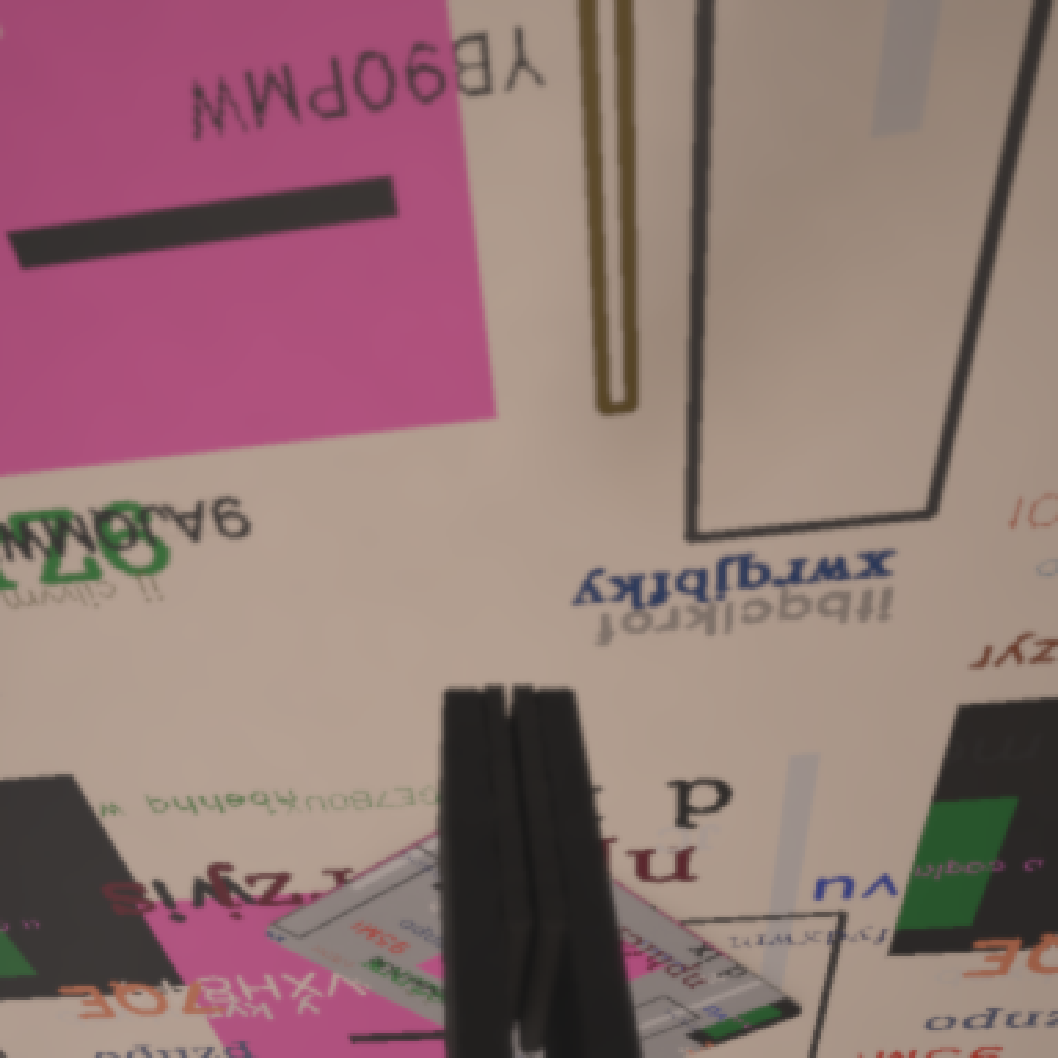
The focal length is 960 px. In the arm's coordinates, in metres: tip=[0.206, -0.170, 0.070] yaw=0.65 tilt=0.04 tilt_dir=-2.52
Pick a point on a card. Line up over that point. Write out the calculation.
Card: at (400, 957)
Spot straight below the gripper: (492, 596)
Gap right in the image ≈ -0.011 m
Gap up in the image ≈ -0.084 m
Image right, in the arm's axes = (cos(yaw), sin(yaw)) = (cos(0.65), sin(0.65)) = (0.796, 0.605)
Image up, in the arm's axes = (-sin(yaw), cos(yaw)) = (-0.605, 0.796)
Move = gap right × image right + gap up × image up = -0.011 × (0.796, 0.605) + (-0.084) × (-0.605, 0.796) = (0.042, -0.074) m
Goal = tip + move = (0.206, -0.170) + (0.042, -0.074) = (0.248, -0.244) m
Length of the move = √(0.042² + (-0.074)²) = 0.085 m
Lined up to begin with (within 0.02 m)? 0.085 ≥ 0.02, so no
